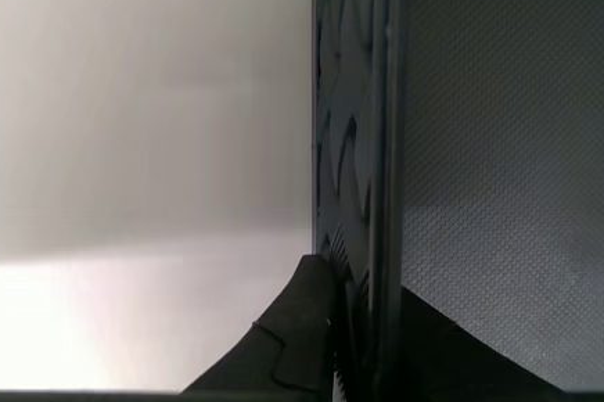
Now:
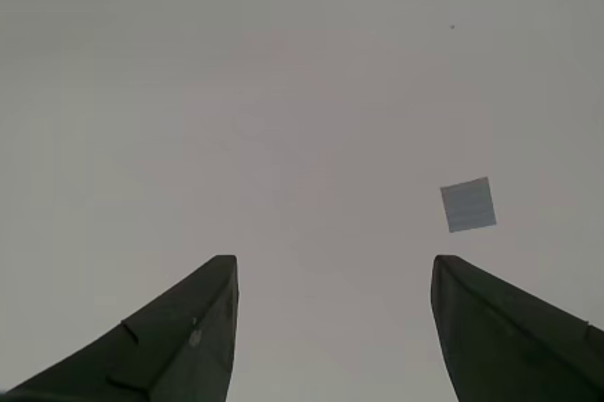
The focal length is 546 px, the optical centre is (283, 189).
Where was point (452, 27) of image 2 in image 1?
out of view
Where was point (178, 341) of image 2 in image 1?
on the gripper
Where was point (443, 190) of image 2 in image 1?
out of view
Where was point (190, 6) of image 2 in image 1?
out of view
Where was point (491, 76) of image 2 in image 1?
out of view
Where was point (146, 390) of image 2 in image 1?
on the gripper
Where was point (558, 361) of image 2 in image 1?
on the gripper
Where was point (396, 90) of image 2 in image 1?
out of view
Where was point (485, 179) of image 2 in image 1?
out of view
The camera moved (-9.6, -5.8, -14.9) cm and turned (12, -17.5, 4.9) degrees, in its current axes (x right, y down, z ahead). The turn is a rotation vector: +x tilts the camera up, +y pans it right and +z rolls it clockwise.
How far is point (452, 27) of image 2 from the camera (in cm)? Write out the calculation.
In image 1: out of view, so can't triangulate
Estimated depth ≈ 27.6 cm
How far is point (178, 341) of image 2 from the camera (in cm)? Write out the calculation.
In image 1: it moves with the camera, so can't triangulate
Estimated depth ≈ 6.8 cm
